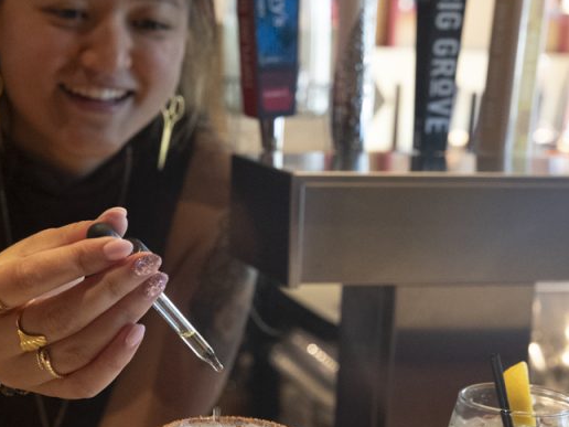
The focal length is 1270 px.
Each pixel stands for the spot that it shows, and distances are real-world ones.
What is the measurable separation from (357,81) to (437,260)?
0.71 feet

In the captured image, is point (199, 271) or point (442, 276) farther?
point (199, 271)

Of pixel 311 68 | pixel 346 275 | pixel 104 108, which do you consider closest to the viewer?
pixel 346 275

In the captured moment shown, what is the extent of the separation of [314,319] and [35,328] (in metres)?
1.29

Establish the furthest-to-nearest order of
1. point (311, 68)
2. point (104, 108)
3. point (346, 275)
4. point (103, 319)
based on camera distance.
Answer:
point (311, 68), point (104, 108), point (346, 275), point (103, 319)

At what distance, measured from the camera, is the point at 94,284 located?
2.47 ft

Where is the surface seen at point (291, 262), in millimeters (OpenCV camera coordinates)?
(6, 42, 1106)

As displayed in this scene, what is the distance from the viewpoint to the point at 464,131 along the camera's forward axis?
6.24 metres

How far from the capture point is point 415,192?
1132 mm

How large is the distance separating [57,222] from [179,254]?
16 centimetres

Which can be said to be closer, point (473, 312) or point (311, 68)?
point (473, 312)

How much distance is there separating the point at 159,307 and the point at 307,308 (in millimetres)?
1278

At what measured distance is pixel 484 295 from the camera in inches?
50.9

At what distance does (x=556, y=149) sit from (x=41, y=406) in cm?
498

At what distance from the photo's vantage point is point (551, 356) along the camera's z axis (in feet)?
6.31

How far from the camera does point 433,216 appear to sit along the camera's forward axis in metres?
1.15

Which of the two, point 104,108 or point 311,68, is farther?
point 311,68

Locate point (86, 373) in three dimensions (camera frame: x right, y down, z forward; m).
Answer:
(-0.13, 0.10, 0.82)

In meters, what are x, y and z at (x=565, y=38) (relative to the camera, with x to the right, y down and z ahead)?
(1.58, -0.99, 7.32)

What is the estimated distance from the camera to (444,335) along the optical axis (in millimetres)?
1275

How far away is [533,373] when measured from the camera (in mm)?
1825

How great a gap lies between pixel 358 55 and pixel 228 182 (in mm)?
262

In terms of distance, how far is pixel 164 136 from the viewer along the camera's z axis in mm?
1528
